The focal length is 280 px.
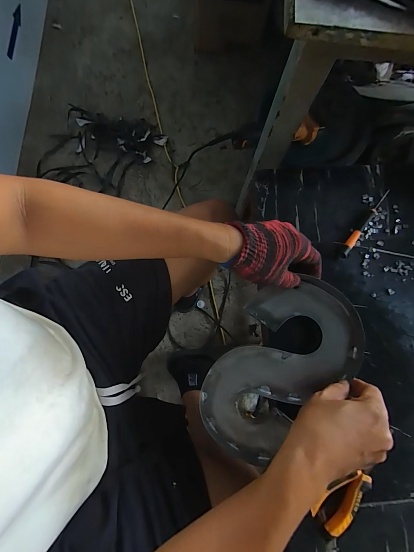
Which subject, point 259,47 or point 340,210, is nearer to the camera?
point 340,210

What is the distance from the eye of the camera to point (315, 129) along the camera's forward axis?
694mm

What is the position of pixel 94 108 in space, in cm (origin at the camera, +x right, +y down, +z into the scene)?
(-43.3, -64.5, 108.2)

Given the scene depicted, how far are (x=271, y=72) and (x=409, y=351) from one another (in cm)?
104.0

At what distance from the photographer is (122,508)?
401mm

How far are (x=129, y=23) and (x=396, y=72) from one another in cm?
107.4

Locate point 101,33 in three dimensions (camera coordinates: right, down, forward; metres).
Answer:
(-0.435, -1.005, 1.164)

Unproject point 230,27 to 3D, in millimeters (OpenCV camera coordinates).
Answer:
(85, -914, 1034)

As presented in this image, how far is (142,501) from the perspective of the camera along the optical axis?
41.0 cm

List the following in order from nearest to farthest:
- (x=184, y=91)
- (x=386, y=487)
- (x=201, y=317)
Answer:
(x=386, y=487), (x=201, y=317), (x=184, y=91)

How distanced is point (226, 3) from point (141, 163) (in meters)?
0.607

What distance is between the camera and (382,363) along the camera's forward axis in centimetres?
41.4

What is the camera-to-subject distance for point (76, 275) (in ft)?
1.555

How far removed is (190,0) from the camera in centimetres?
112.9

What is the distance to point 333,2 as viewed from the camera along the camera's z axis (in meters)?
0.304

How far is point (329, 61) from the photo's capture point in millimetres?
375

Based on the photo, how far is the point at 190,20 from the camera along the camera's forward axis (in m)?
1.193

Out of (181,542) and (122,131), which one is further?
(122,131)

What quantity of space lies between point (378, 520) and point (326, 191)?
0.468m

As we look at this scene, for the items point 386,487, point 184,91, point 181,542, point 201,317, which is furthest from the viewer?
point 184,91

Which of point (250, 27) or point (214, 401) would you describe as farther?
point (250, 27)

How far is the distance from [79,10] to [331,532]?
5.723 feet

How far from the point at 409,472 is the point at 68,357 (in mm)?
499
